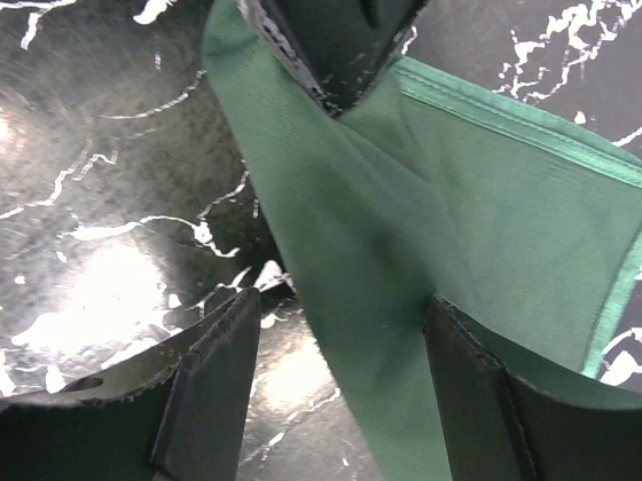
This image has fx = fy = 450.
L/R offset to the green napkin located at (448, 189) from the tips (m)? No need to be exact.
right 0.04 m
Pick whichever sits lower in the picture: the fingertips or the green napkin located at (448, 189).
the fingertips
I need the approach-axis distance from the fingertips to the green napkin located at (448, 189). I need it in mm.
44 mm
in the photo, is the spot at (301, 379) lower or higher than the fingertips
lower
